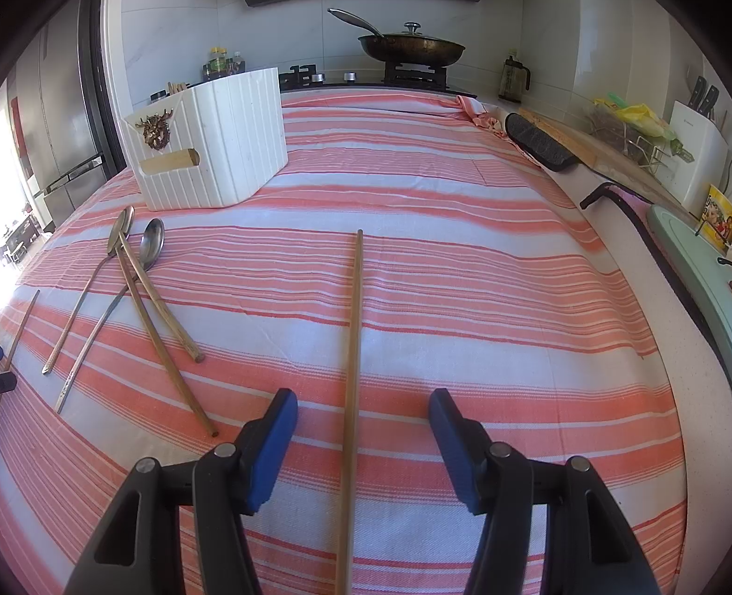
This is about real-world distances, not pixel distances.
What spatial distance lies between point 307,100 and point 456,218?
1.763ft

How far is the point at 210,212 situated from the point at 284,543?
0.267 meters

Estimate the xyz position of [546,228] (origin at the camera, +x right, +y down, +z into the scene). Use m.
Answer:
(0.157, -0.063, 0.209)

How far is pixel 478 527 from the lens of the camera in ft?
0.259

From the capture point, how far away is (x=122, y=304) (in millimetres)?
159

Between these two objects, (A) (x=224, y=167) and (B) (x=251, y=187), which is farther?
(B) (x=251, y=187)

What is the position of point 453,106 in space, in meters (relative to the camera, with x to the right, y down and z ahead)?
(0.190, -0.420, 0.501)

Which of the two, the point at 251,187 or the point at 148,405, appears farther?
the point at 251,187

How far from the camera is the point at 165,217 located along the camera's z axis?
24.0cm

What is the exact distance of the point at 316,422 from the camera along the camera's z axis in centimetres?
11.4

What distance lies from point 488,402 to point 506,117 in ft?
1.772

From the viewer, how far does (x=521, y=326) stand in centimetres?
14.8

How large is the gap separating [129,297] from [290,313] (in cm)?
13.9

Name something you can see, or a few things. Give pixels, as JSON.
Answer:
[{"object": "pan", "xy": [409, 47]}]

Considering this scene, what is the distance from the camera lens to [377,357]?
0.137 meters

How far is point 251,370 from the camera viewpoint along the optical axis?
131 millimetres

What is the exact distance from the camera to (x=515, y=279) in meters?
0.175
